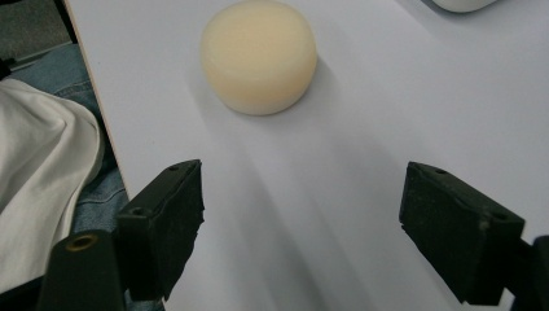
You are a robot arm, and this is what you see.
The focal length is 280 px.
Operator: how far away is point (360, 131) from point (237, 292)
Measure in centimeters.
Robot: Roughly 10.8 cm.
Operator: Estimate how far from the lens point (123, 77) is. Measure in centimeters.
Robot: Roughly 19.0 cm.
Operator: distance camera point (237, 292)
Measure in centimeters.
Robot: Roughly 13.3 cm.
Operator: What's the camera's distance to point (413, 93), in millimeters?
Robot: Roughly 172 mm.
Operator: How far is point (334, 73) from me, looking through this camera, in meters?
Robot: Roughly 0.182 m.
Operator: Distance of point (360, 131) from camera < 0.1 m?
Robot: No.
